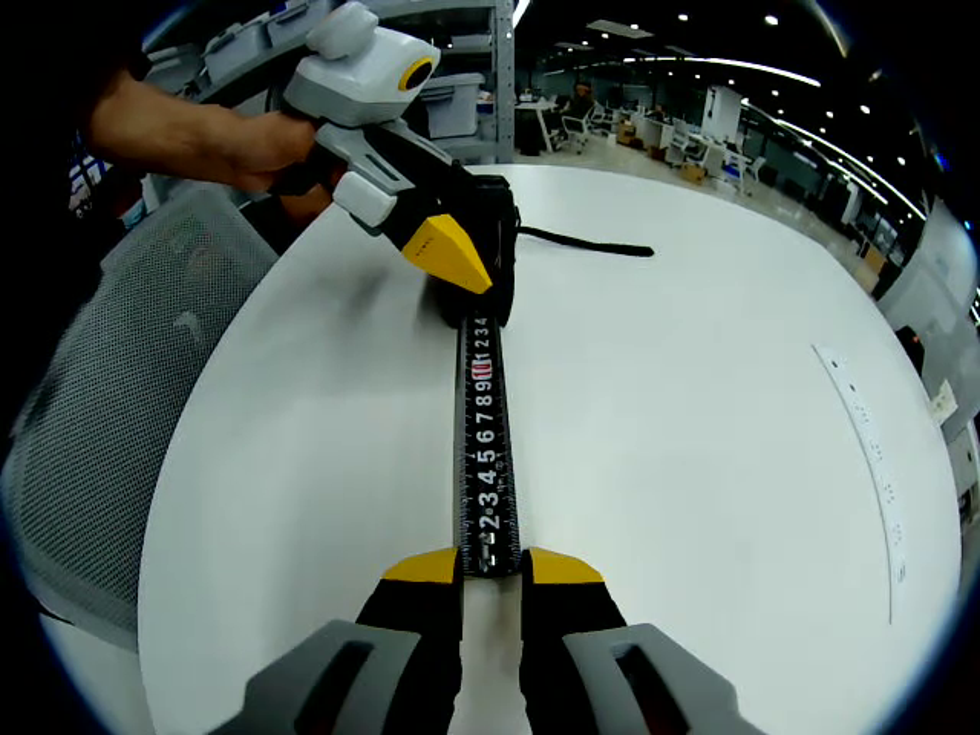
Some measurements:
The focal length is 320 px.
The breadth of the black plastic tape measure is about 22 mm.
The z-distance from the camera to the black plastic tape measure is 132 mm.
